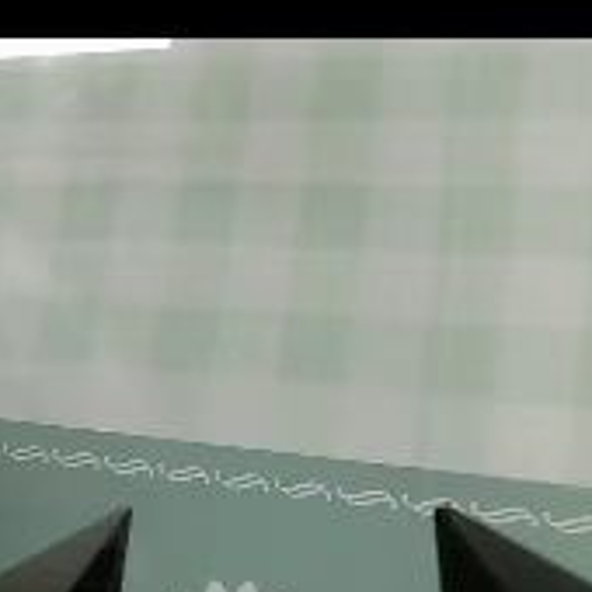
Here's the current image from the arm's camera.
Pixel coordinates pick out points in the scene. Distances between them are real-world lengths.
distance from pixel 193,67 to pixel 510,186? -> 20.7 centimetres
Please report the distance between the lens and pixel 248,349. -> 45.0 centimetres
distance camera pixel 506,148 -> 43.9 centimetres
